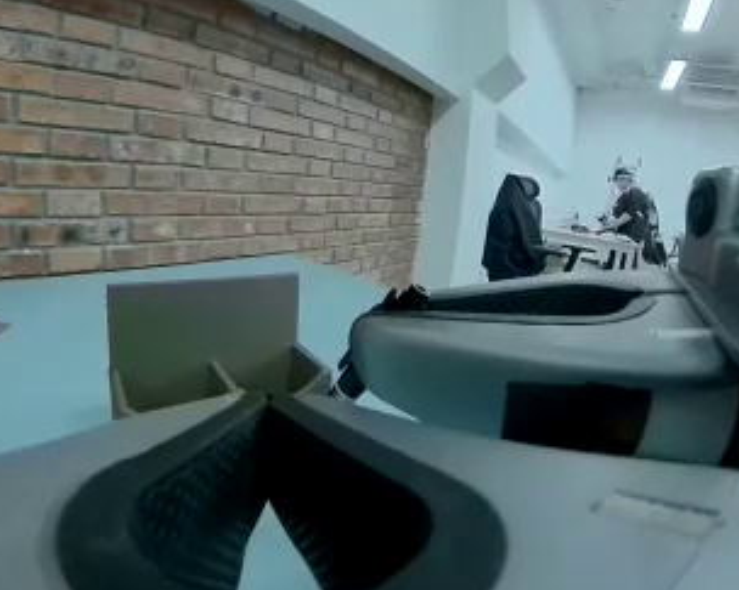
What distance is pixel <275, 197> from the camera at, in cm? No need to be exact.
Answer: Roughly 94 cm.
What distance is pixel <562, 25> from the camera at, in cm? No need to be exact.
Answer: Roughly 335 cm.
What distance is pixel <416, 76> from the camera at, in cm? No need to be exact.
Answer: Roughly 122 cm.
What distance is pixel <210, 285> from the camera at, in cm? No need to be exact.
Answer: Roughly 24 cm.
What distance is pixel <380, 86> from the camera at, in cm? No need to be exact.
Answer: Roughly 119 cm.
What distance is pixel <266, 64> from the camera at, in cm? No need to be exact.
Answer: Roughly 77 cm.
